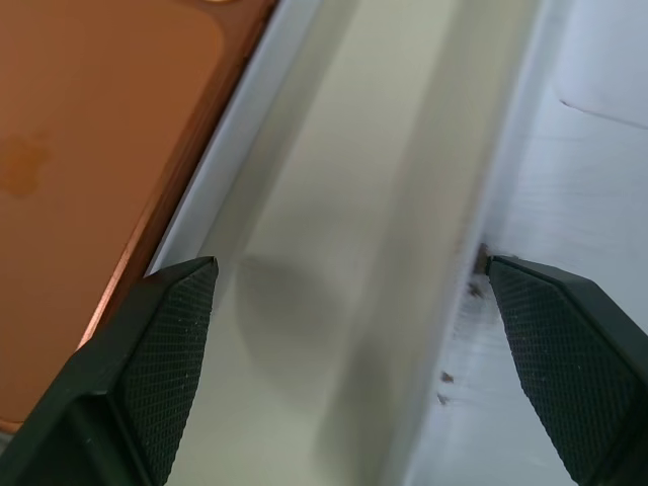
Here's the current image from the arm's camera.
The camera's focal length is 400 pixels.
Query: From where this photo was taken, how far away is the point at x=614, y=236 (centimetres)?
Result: 10.7 centimetres
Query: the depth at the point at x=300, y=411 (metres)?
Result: 0.103 metres
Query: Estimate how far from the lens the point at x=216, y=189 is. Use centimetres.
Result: 10.1 centimetres
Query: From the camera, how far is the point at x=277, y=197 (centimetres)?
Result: 11.3 centimetres
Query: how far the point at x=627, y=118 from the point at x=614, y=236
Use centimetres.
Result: 3.6 centimetres
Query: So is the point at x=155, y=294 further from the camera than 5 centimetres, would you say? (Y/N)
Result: Y
